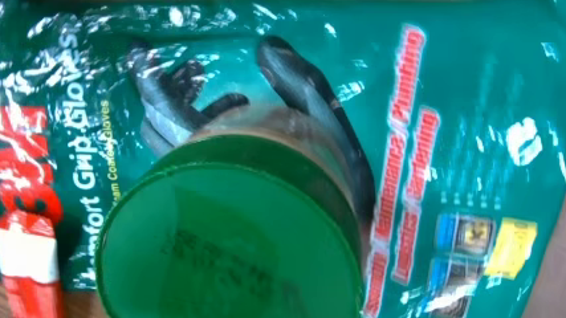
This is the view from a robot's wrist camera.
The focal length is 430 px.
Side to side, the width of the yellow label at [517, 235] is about 13 mm.
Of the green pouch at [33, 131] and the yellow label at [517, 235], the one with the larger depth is the green pouch.
